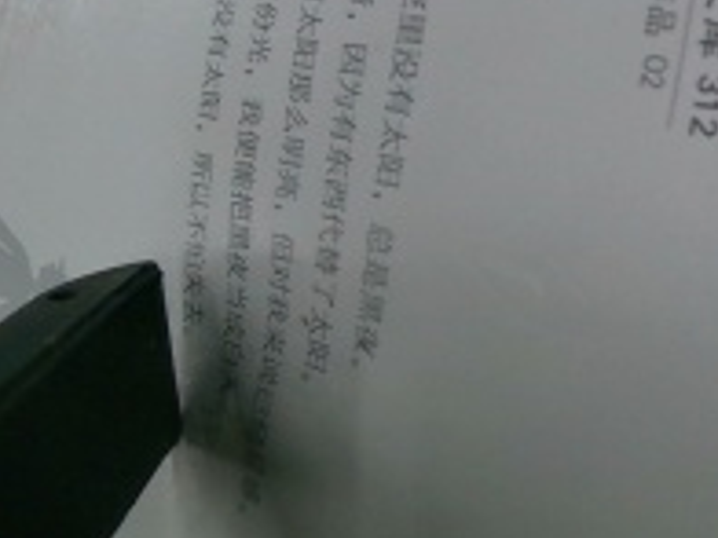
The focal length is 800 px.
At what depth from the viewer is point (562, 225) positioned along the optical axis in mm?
64

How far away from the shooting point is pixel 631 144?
60 millimetres

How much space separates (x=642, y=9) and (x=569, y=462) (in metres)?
0.04

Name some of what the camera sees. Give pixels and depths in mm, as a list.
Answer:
- white back cover [437, 254]: 71 mm

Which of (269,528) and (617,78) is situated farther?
(269,528)

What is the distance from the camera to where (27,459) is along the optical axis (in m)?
0.07

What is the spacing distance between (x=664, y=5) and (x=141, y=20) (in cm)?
7.7

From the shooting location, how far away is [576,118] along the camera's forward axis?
63 mm

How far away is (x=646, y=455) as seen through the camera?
0.07m

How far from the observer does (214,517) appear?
8.9 cm

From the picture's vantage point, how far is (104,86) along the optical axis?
12.1 cm

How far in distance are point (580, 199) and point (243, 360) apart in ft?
0.13

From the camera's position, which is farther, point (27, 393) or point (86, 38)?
point (86, 38)

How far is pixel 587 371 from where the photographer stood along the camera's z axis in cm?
6.3

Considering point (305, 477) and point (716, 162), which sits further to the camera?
point (305, 477)

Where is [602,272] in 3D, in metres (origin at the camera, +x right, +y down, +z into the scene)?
(0.020, 0.000, 0.062)

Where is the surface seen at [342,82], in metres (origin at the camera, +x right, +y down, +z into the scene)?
(-0.002, -0.020, 0.085)

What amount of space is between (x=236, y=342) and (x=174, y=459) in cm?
1.7
